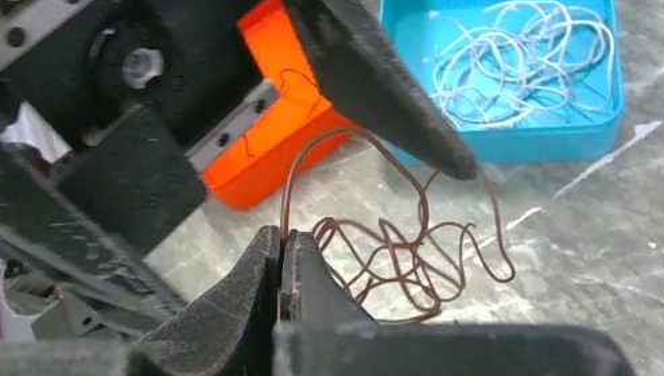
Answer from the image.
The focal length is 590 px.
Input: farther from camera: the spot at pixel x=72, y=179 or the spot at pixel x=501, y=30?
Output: The more distant is the spot at pixel x=501, y=30.
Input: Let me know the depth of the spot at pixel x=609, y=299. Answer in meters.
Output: It's about 0.424 meters away.
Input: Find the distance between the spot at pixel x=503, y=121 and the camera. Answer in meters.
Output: Close to 0.490 meters.
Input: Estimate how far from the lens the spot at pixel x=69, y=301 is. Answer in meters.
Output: Depth: 0.560 meters.
